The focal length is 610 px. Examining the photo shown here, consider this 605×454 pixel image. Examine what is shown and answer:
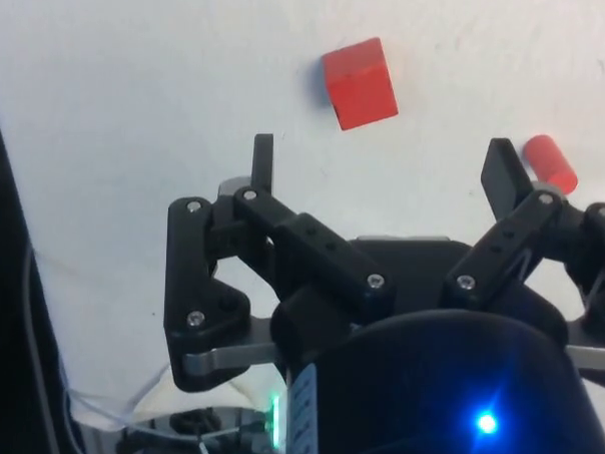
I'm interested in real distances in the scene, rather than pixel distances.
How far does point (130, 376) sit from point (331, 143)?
0.426 metres

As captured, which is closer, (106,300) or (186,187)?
(186,187)

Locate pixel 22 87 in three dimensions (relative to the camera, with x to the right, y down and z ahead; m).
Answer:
(-0.243, -0.121, 0.537)

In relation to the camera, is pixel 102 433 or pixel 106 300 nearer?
pixel 106 300

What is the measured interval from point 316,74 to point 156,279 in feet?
0.982

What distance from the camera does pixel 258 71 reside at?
528mm

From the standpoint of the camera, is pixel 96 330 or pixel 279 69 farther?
pixel 96 330

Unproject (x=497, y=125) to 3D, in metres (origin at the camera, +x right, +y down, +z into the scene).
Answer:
(0.179, -0.093, 0.564)

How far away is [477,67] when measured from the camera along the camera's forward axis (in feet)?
1.730

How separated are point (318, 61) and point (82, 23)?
7.64 inches

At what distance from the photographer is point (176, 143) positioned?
1.877ft

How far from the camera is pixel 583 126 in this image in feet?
1.857

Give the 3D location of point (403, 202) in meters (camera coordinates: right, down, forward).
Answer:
(0.102, -0.024, 0.618)

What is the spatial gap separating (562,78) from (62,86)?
43.5 cm

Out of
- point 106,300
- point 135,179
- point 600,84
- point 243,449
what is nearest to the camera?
point 600,84

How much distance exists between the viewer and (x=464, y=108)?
0.552 metres

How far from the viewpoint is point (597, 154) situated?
1.924 feet

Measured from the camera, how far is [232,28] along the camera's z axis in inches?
19.87

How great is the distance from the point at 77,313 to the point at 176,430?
0.217 metres

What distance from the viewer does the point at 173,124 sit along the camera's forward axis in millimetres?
560

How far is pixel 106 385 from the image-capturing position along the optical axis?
2.618ft

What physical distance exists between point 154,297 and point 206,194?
0.162m

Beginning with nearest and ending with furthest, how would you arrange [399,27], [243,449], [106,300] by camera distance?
[399,27], [106,300], [243,449]
